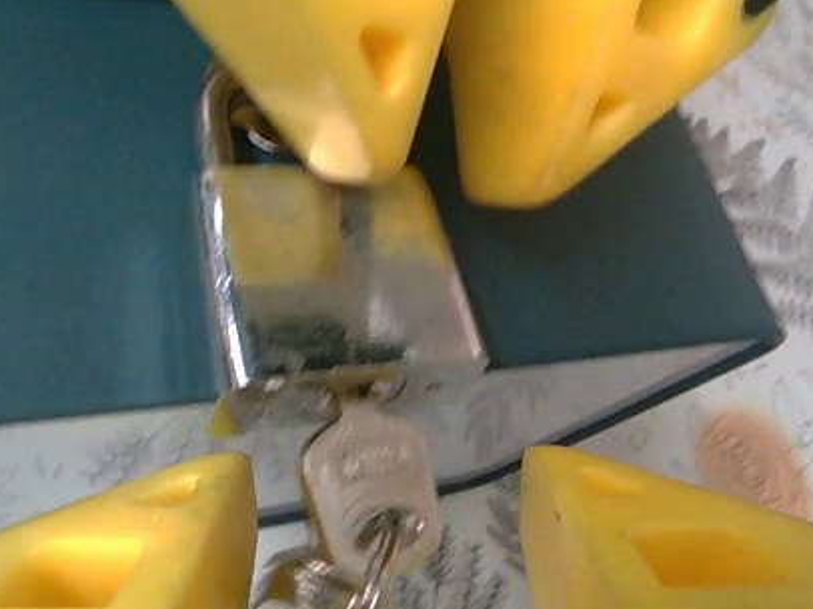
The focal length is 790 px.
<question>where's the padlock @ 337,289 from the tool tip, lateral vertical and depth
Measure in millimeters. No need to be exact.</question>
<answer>Left 6 mm, then up 25 mm, then forward 5 mm</answer>
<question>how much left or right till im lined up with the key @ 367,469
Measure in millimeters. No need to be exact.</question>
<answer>Left 3 mm</answer>
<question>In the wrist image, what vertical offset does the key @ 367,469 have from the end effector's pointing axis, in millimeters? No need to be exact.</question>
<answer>Up 7 mm</answer>
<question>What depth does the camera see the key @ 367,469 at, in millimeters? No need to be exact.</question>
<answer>86 mm</answer>
